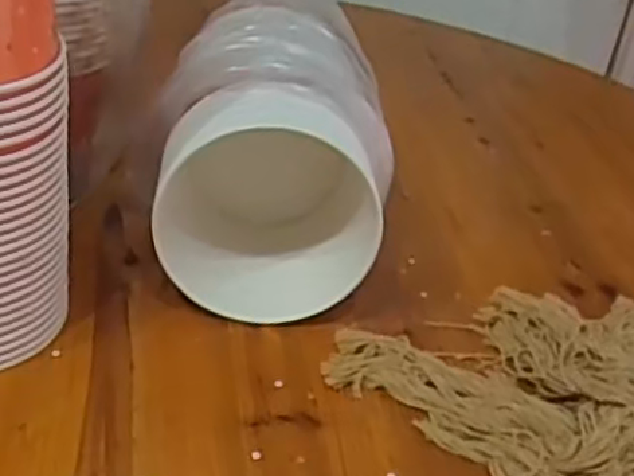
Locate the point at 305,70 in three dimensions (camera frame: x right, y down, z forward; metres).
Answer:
(-0.009, -0.130, 0.702)

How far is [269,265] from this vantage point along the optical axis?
26.62 inches

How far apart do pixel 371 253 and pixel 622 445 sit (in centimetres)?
21.9

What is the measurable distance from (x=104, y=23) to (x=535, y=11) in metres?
1.143

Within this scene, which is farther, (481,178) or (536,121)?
(536,121)

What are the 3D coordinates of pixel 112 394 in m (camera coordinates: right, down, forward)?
(-0.139, 0.106, 0.603)

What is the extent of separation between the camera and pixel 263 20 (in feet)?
2.597

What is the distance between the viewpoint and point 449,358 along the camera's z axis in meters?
0.693

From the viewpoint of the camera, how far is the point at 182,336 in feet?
2.194

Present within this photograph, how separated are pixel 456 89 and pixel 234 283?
0.599 meters

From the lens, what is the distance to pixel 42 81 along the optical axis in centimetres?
55.5

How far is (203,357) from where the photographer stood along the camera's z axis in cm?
64.9

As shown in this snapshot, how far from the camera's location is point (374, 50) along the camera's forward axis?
50.56 inches

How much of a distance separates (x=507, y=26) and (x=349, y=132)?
1116 millimetres

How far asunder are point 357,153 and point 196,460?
0.809ft

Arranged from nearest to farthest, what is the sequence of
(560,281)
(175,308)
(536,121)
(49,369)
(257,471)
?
(257,471) < (49,369) < (175,308) < (560,281) < (536,121)

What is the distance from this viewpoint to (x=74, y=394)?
600 mm

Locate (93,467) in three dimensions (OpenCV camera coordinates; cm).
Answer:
(-13.8, 14.1, 54.7)

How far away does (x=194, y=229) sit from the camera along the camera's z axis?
2.541 ft

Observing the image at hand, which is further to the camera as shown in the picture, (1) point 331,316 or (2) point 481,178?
(2) point 481,178

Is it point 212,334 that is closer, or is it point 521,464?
point 521,464

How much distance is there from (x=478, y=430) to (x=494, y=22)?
1211 millimetres

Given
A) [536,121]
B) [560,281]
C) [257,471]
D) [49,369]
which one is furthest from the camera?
[536,121]
